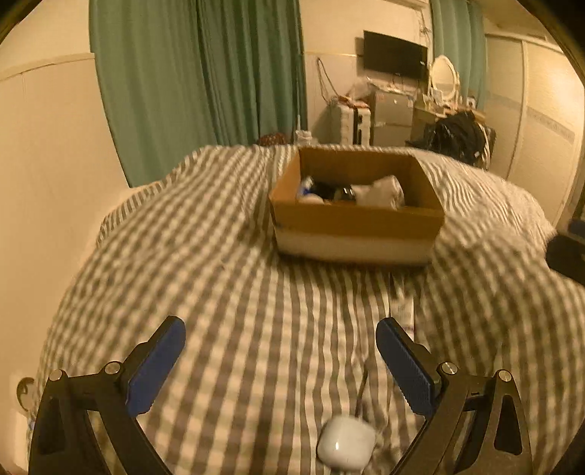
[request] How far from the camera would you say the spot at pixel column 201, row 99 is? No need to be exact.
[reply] Along the camera's viewing axis, the spot at pixel column 201, row 99 is 68 in out.
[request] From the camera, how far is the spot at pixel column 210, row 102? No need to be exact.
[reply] The distance from the camera to the spot at pixel column 210, row 102 comes out to 74 in.
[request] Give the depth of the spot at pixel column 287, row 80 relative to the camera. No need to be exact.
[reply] The depth of the spot at pixel column 287, row 80 is 76 in.
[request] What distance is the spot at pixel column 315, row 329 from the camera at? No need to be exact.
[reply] The depth at the spot at pixel column 315, row 329 is 9 in.
